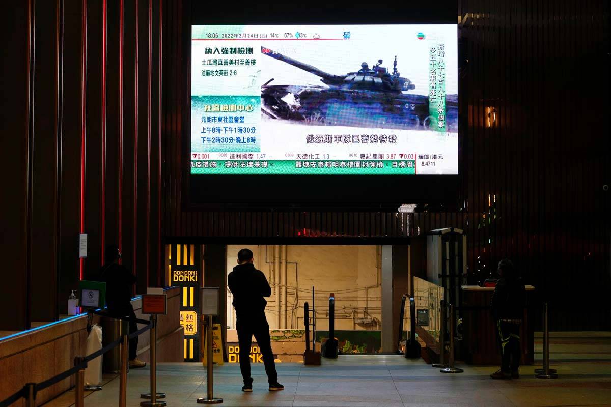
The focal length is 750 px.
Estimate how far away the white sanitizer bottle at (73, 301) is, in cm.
852.3
